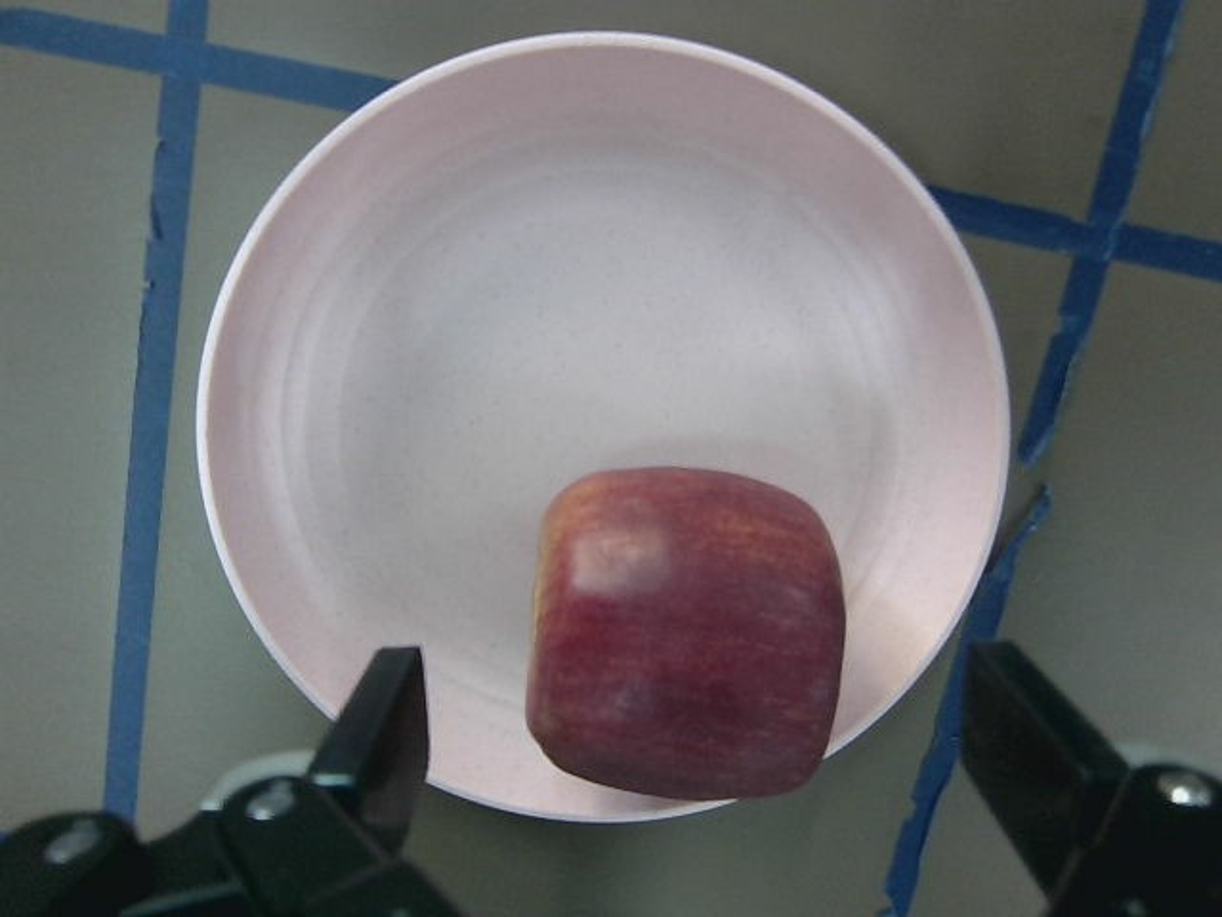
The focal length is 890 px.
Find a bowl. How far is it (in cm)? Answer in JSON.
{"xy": [579, 253], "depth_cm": 22.8}
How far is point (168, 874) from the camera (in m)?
0.097
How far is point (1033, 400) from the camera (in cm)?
24.3
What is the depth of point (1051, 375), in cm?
24.1
